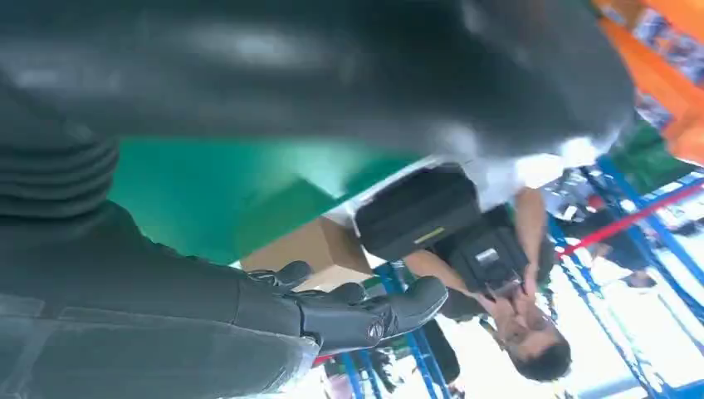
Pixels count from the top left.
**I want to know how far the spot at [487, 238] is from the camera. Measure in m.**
1.034 m

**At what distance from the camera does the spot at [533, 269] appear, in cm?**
103.3 cm

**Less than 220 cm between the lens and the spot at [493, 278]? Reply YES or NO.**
YES

